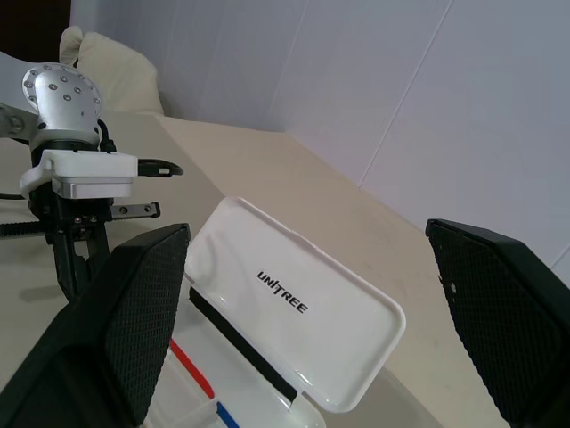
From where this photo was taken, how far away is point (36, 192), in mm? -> Approx. 252 mm
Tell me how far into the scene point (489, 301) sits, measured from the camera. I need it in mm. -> Approx. 74 mm
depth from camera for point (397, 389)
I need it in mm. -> Approx. 337 mm
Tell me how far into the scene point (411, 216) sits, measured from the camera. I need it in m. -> Approx. 0.770 m
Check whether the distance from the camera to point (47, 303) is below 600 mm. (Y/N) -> Y
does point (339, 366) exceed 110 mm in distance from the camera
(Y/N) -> Y
